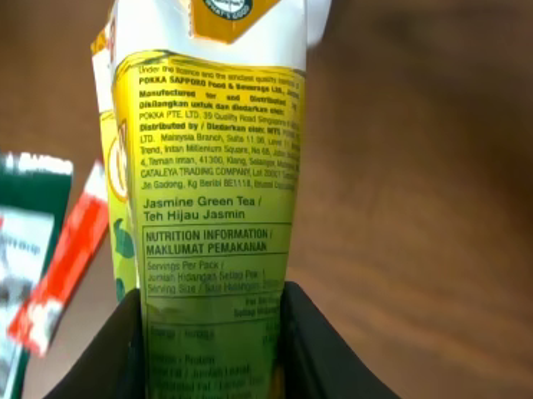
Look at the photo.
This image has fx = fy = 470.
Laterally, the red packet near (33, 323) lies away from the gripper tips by 12.8 centimetres left.
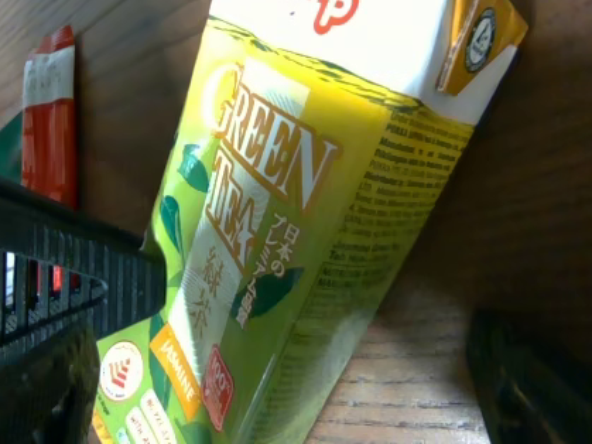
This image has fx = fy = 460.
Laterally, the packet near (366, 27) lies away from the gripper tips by 1.5 centimetres right.
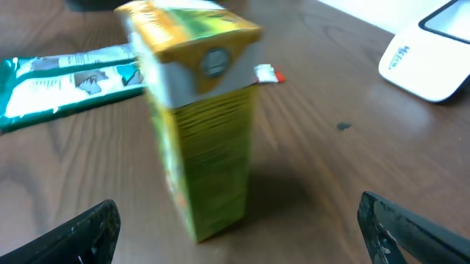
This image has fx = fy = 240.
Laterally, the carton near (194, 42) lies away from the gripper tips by 1.1 centimetres left.
